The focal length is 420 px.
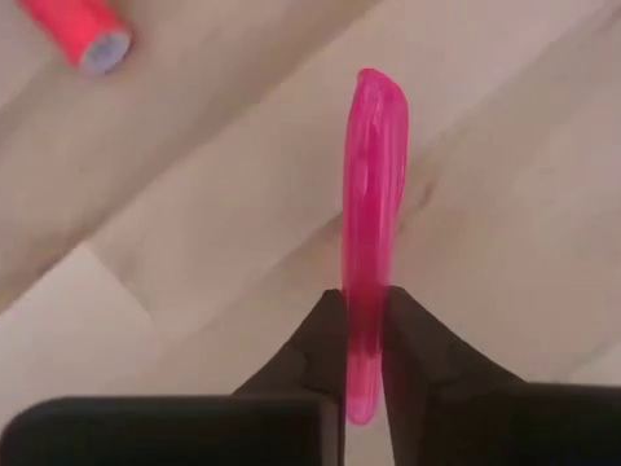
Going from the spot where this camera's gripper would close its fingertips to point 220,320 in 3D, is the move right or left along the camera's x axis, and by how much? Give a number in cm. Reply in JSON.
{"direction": "left", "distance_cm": 4.2}

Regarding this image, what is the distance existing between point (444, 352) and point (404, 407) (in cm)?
1.3

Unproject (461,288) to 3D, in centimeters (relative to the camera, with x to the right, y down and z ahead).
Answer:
(4.9, 1.8, 13.3)

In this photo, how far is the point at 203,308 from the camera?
13.8cm

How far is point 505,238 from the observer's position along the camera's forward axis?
0.130m

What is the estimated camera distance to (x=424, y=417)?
0.064 m

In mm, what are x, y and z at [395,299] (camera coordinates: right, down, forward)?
(20, 16, 97)

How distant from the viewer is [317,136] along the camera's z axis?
0.414 ft

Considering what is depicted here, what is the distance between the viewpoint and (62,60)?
0.125 m

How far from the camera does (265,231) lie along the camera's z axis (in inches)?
5.20

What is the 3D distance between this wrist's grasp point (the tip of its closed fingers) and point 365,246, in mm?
18

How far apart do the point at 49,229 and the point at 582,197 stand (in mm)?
168

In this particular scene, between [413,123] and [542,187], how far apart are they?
44 millimetres

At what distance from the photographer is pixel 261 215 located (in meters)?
0.131

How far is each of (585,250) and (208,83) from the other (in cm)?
12.7

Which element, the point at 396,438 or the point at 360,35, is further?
the point at 360,35

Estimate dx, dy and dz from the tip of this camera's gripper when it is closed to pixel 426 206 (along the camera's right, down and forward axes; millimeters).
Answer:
(23, -27, 20)

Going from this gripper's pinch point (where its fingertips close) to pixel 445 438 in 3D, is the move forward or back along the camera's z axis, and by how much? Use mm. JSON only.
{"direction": "back", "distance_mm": 51}

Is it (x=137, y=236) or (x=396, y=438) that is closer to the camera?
(x=396, y=438)

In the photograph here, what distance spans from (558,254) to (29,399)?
186mm

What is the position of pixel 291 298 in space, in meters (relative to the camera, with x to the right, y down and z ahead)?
(-0.006, 0.021, 0.136)

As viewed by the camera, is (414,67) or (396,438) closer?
(396,438)

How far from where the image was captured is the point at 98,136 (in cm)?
12.9

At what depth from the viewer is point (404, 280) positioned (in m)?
0.134

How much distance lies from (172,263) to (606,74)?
5.61 inches
